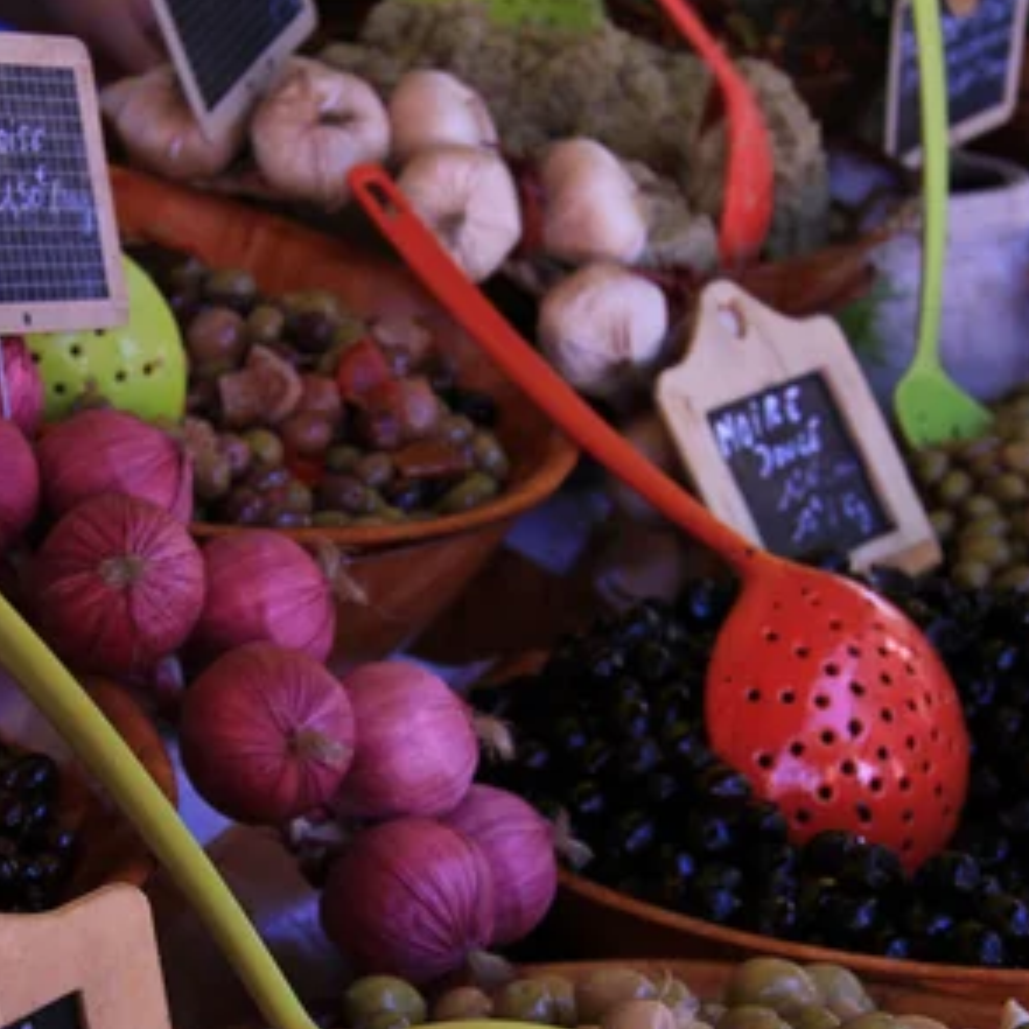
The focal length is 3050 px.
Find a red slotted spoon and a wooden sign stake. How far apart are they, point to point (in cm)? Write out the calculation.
Red slotted spoon: pixel (785, 621), depth ≈ 102.2 cm
Wooden sign stake: pixel (792, 439), depth ≈ 120.0 cm
Difference in the image plane ≈ 8.0 cm
Depth difference = 120.0 − 102.2 = 17.8 cm
Straight-line distance = √(difference in the image plane² + depth difference²) = √(8.0² + 17.8²) = 19.5 cm
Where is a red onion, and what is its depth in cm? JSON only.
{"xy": [117, 586], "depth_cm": 87.9}
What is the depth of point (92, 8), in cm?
125.5
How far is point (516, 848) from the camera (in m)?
0.916
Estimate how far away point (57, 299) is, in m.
0.939
